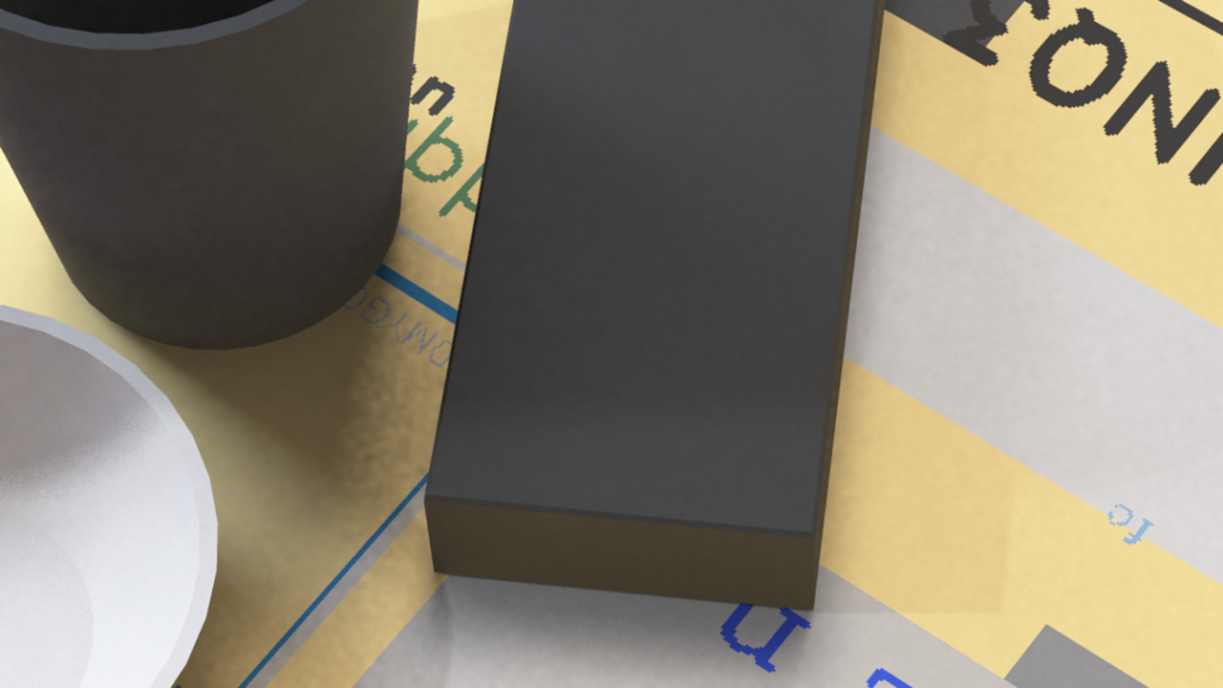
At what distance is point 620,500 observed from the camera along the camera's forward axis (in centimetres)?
66.3

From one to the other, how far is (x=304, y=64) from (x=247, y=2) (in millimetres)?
100

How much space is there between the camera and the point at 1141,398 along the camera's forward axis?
0.701 meters

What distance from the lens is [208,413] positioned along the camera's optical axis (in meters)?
0.705

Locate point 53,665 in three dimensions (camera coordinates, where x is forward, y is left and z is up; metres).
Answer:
(0.675, 0.094, -0.054)

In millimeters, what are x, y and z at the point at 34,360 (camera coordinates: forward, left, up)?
(682, 98, -3)

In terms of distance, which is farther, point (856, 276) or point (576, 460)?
point (856, 276)

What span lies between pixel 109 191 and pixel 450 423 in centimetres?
6.9

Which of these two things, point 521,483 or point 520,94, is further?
point 520,94

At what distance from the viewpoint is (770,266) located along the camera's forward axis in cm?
68.7

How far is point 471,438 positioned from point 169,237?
0.061 m

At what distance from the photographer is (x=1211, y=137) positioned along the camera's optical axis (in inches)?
28.74

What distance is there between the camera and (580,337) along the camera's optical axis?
26.77 inches

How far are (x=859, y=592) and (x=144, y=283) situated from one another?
0.440 ft

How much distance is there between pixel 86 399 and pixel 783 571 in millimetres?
122

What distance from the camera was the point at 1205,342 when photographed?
2.318ft

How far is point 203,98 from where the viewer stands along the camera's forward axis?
24.77 inches

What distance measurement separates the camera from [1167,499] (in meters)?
0.690

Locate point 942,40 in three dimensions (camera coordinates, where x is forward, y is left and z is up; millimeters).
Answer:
(743, -62, 56)

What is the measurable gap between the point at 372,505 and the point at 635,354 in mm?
55
